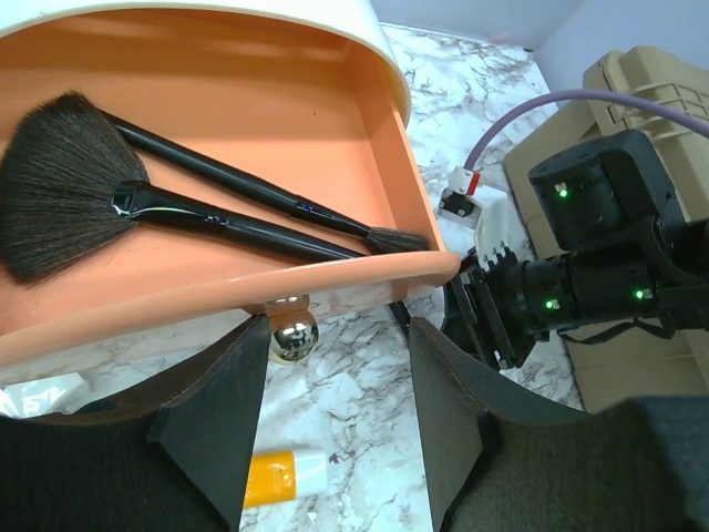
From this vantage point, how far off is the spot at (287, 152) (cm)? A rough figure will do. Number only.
23
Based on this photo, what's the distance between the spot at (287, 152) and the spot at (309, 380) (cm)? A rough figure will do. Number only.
22
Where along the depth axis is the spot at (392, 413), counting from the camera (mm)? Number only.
406
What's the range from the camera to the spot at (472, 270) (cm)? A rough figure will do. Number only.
33
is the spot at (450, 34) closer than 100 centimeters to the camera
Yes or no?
yes
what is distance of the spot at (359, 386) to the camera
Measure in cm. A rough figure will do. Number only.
40
